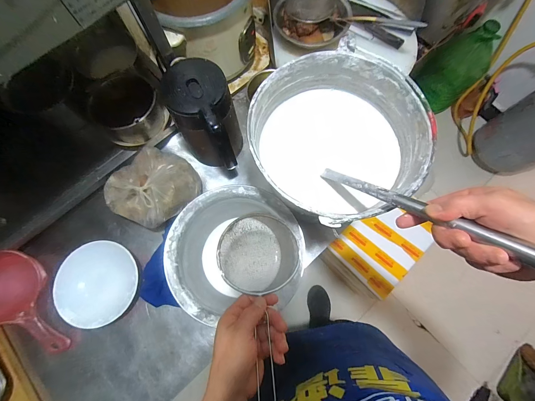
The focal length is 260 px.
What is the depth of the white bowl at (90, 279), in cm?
61.3
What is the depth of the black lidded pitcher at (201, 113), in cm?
60.8
